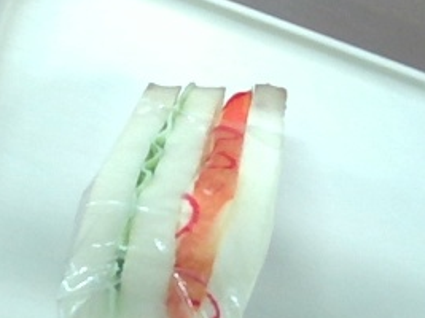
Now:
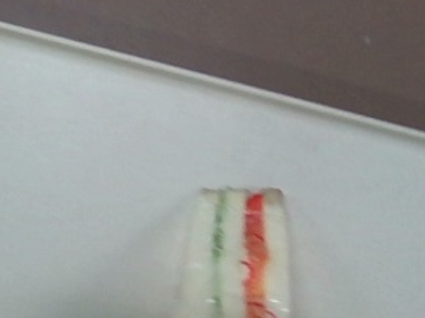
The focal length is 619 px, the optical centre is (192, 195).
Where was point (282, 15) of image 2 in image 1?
out of view
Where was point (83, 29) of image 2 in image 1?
out of view
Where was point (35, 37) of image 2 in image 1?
out of view
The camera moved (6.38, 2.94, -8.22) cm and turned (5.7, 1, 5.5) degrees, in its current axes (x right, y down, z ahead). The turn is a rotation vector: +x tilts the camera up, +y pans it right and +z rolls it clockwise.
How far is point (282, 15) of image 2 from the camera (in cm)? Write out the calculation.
Same point in image 1: out of view, so can't triangulate
Depth ≈ 34.8 cm
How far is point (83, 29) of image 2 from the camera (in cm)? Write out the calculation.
Same point in image 1: out of view, so can't triangulate
Depth ≈ 34.3 cm
